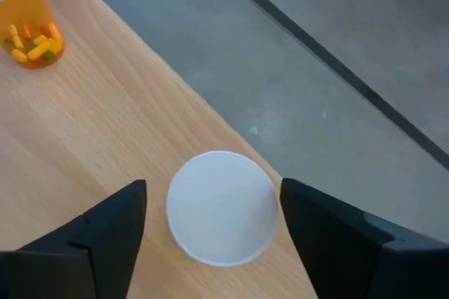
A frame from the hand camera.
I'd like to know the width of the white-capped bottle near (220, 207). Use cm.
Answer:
4.4 centimetres
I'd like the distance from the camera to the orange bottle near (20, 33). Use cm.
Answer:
15.9 centimetres
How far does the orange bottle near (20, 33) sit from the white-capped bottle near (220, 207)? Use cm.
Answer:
15.4 centimetres
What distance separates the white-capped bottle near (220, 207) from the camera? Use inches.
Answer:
4.2 inches
